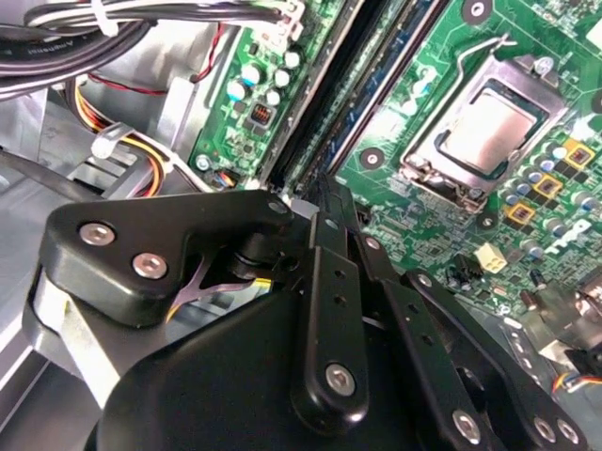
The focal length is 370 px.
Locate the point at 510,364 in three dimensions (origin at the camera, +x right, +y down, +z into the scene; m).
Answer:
(0.056, 0.037, 0.097)

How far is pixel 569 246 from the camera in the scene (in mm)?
210

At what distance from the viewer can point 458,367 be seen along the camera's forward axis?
0.338 ft

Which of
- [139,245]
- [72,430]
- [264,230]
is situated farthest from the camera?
[72,430]

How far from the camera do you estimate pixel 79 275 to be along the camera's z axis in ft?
0.23

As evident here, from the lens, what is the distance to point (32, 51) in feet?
0.36

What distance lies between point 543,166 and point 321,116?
11.0 cm

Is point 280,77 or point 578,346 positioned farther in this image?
point 578,346

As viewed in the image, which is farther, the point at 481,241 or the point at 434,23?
the point at 481,241

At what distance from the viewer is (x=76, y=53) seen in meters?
0.11

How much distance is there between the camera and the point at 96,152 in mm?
153

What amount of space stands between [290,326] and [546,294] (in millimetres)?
212

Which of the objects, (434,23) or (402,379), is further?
(434,23)

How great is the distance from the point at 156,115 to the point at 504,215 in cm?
19.3

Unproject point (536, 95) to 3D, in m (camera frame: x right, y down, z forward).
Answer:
(0.103, -0.055, 0.160)

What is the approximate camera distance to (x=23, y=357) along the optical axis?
136 mm

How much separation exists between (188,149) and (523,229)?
0.613 feet

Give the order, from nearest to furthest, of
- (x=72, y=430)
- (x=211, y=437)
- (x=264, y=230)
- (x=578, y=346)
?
(x=211, y=437) < (x=264, y=230) < (x=72, y=430) < (x=578, y=346)

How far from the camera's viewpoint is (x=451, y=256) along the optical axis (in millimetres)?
218

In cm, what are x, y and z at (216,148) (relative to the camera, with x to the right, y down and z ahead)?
(-4.2, -3.7, 18.7)

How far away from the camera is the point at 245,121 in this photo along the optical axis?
177mm

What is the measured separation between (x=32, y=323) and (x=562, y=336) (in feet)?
0.81

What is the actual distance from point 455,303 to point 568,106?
11.8 centimetres
